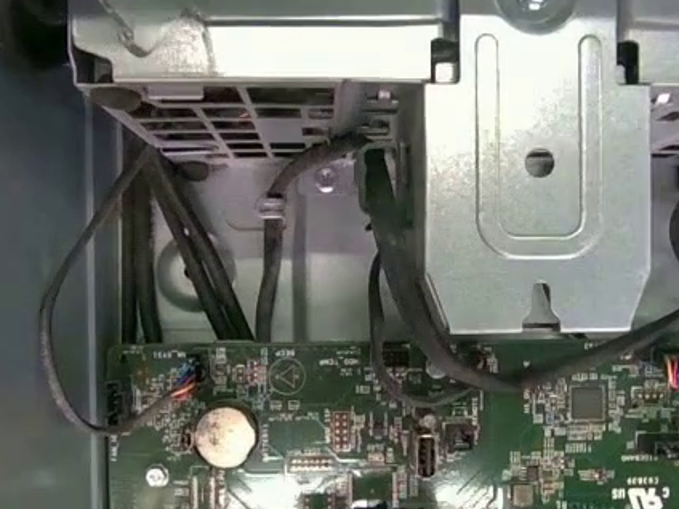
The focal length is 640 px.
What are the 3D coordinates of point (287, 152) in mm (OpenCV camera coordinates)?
(-17, -34, 214)

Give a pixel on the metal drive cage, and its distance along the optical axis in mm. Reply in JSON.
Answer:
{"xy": [532, 172], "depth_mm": 135}

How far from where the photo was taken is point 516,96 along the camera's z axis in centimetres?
13.4

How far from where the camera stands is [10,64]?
159 mm

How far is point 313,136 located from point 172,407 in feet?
0.334

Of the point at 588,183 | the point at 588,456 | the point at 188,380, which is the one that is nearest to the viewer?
the point at 588,183

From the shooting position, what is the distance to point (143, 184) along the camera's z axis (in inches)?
8.99

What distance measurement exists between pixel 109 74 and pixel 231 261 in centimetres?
9.9

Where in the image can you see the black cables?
[404, 314]

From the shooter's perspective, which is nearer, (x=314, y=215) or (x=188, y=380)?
(x=188, y=380)

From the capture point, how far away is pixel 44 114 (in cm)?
17.9

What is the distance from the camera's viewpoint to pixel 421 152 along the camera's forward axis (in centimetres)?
13.6

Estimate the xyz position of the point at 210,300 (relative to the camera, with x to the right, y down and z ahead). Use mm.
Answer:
(-45, 16, 223)

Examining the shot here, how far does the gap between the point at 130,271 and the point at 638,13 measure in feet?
0.578

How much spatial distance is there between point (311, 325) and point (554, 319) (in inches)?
4.40

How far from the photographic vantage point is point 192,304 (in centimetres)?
22.9

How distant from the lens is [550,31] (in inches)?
5.31

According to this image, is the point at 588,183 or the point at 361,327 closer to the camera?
the point at 588,183

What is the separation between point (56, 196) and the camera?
185mm
